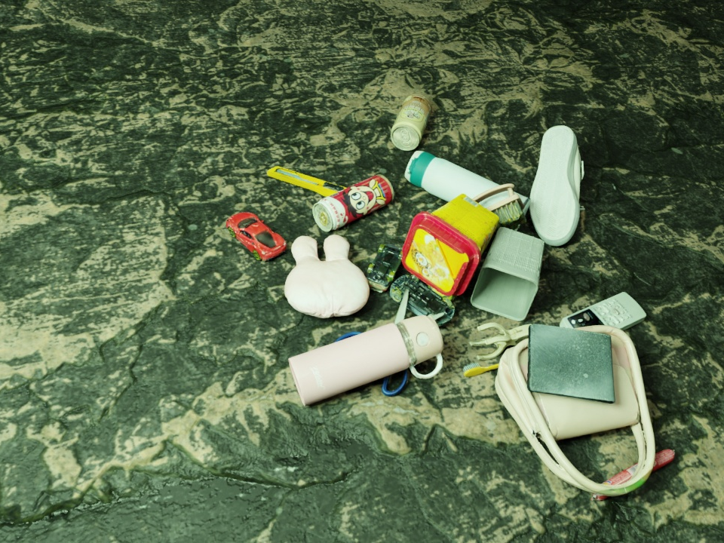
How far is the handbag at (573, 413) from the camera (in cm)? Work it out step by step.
Endpoints: (594, 325), (594, 494)
Actual size ≈ 22.9 cm
Size in the image = 494 − 325 = 169 px
Focal length ≈ 690 px
Depth = focal length × actual size ÷ size in the image = 690 × 22.9 ÷ 169 = 93.5 cm
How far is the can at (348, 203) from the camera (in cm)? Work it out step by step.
Endpoints: (314, 220), (391, 185)
Actual size ≈ 13.9 cm
Size in the image = √((391 − 314)² + (220 − 185)²) = 85 px
Depth = focal length × actual size ÷ size in the image = 690 × 13.9 ÷ 85 = 112.8 cm
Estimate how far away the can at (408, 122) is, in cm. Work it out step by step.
Endpoints: (422, 96), (399, 149)
Actual size ≈ 10.9 cm
Size in the image = √((422 − 399)² + (149 − 96)²) = 58 px
Depth = focal length × actual size ÷ size in the image = 690 × 10.9 ÷ 58 = 129.7 cm
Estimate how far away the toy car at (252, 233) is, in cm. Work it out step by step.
Endpoints: (233, 214), (278, 255)
Actual size ≈ 9.3 cm
Size in the image = √((278 − 233)² + (255 − 214)²) = 61 px
Depth = focal length × actual size ÷ size in the image = 690 × 9.3 ÷ 61 = 105.2 cm
